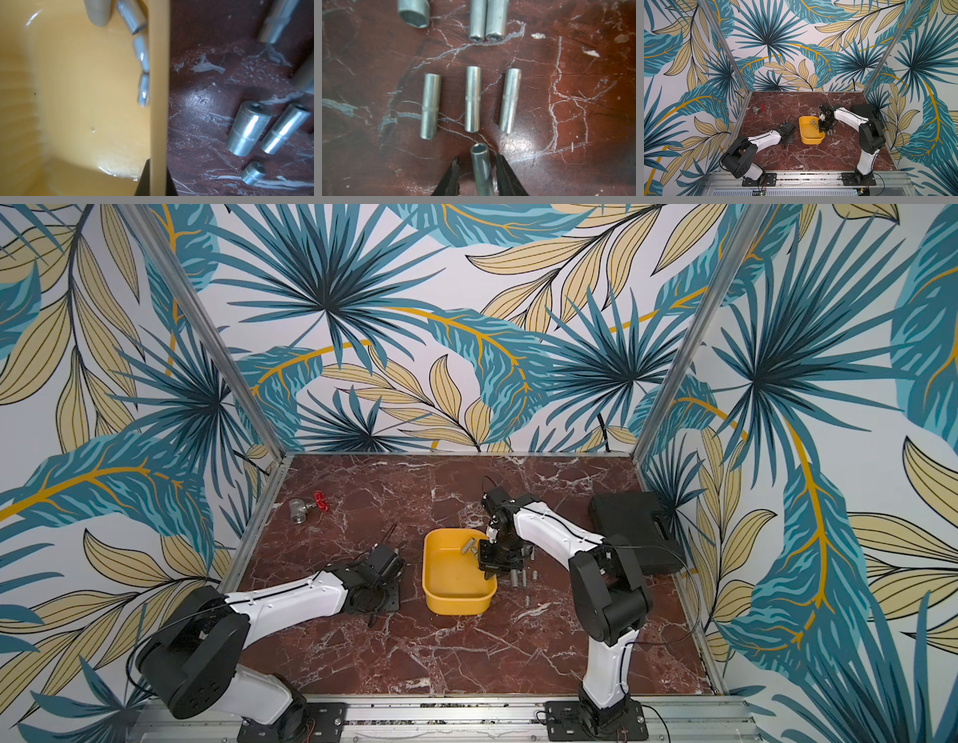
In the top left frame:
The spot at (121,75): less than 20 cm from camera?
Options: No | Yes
Yes
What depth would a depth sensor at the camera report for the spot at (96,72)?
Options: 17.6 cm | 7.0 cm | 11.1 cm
11.1 cm
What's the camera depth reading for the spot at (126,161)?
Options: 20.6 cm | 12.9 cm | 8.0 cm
12.9 cm
